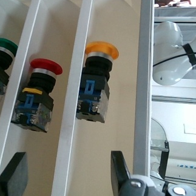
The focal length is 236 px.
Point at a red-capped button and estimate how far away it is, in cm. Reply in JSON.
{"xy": [37, 96], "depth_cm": 24.5}
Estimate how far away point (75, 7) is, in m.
0.300
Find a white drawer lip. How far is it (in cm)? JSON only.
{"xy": [64, 169], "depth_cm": 18.9}
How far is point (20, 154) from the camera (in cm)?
15.3
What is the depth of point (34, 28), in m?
0.271
